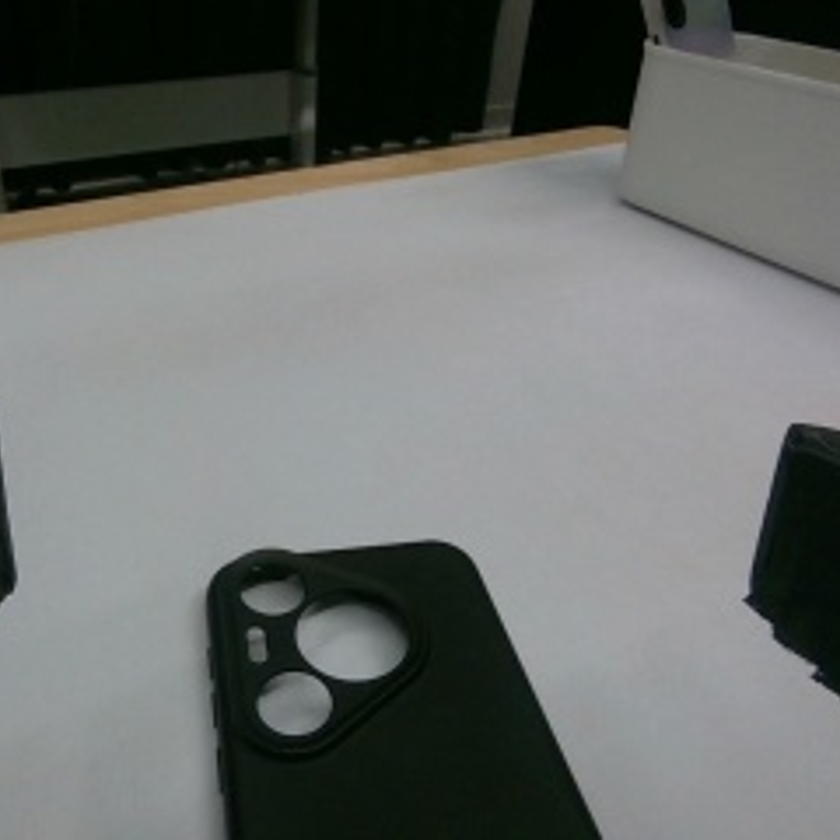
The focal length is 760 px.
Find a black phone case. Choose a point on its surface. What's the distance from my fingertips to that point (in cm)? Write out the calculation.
Where the fingertips would meet: pixel (379, 435), depth ≈ 11.2 cm
Black phone case: pixel (432, 761), depth ≈ 16.8 cm
Forward = object depth − fingertip depth = 16.8 − 11.2 = 5.6 cm
Right of the fingertips ≈ 1.7 cm
Down from the fingertips ≈ 7.3 cm
Total distance = √(forward² + right² + down²) = √(5.6² + 1.7² + 7.3²) = 9.4 cm
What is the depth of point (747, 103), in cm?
40.1
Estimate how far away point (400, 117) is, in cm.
250.7
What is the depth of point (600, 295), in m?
0.38
